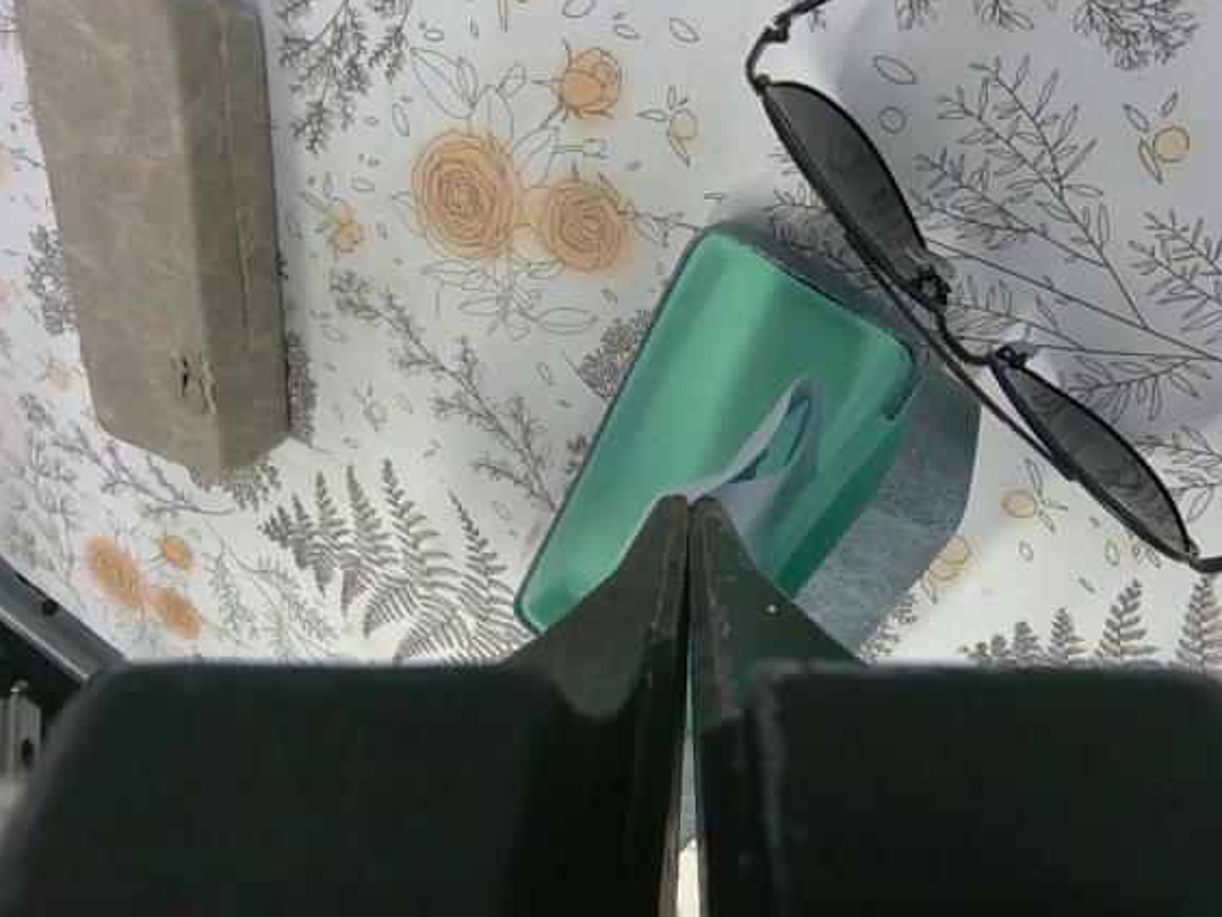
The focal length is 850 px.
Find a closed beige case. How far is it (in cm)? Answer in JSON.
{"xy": [157, 213], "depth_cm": 26.6}
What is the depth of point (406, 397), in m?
0.30
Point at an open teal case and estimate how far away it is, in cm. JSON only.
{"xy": [709, 408], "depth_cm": 25.0}
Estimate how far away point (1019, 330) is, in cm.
21.5
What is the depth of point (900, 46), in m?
0.20
